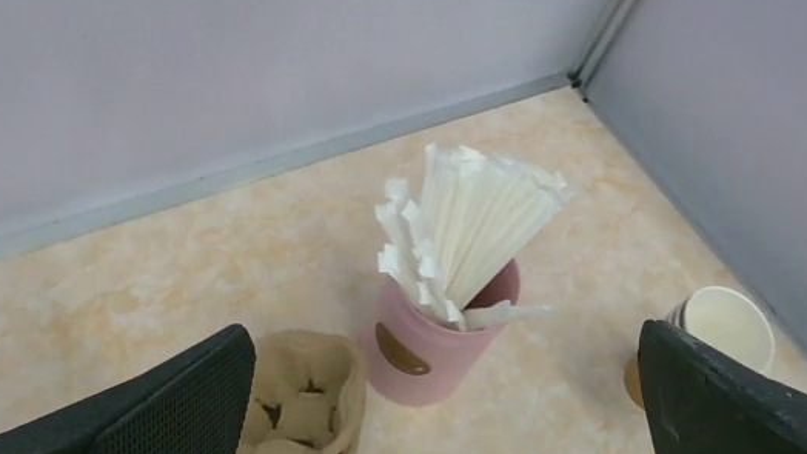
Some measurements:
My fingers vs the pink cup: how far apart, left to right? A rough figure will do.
left: 2 cm
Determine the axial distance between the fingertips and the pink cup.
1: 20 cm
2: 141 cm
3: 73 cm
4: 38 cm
1
